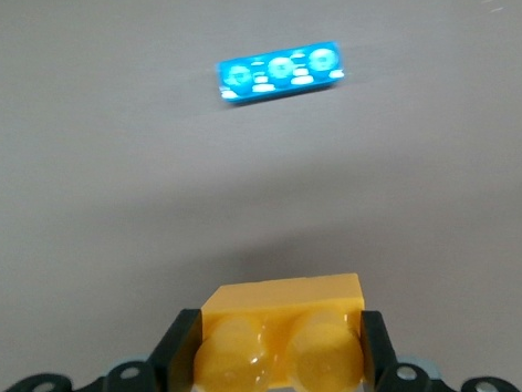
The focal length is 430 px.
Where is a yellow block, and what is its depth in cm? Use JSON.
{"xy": [288, 332], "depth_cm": 15.0}
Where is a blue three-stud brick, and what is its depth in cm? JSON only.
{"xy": [293, 70], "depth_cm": 32.3}
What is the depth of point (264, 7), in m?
0.37
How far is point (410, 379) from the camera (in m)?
0.11
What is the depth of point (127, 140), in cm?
36.6
